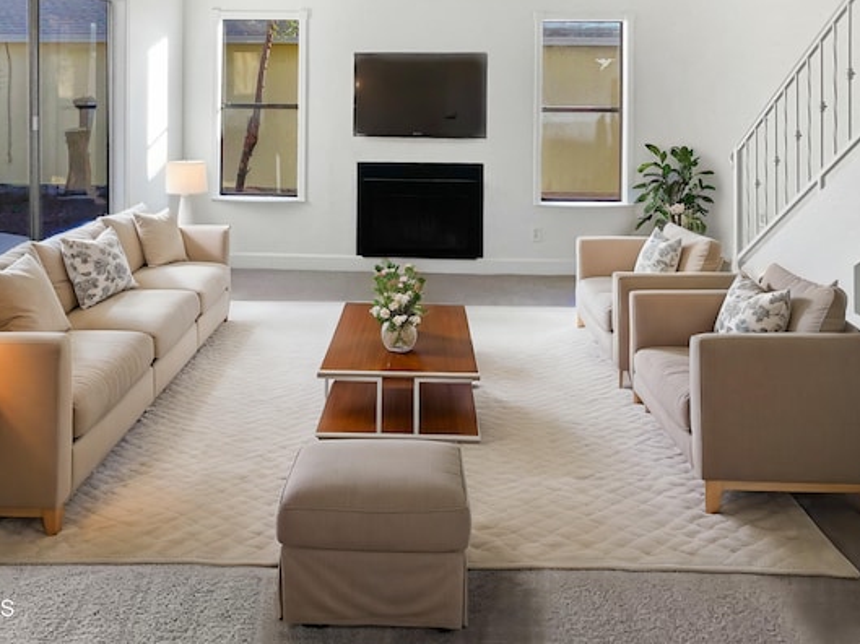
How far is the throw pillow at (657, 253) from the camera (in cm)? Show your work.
Edges: (639, 252), (681, 252)
Real span ≈ 25.2 cm
Span in pixels = 681 - 639 = 42 px
Focal length ≈ 980 px
Distance from the camera = focal length · real span / span in pixels = 980 · 25.2 / 42 = 588.0 cm
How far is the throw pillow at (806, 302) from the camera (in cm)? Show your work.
Edges: (759, 281), (846, 308)
Real span ≈ 36.1 cm
Span in pixels = √((846 - 759)² + (308 - 281)²) = 91 px
Distance from the camera = focal length · real span / span in pixels = 980 · 36.1 / 91 = 388.8 cm
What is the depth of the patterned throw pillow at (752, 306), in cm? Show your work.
Edges: (718, 311), (790, 310)
Real span ≈ 30.1 cm
Span in pixels = √((790 - 718)² + (311 - 310)²) = 72 px
Distance from the camera = focal length · real span / span in pixels = 980 · 30.1 / 72 = 409.7 cm
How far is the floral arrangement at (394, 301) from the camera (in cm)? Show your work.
Edges: (393, 262), (394, 333)
Real span ≈ 35.2 cm
Span in pixels = √((394 - 393)² + (333 - 262)²) = 71 px
Distance from the camera = focal length · real span / span in pixels = 980 · 35.2 / 71 = 485.9 cm
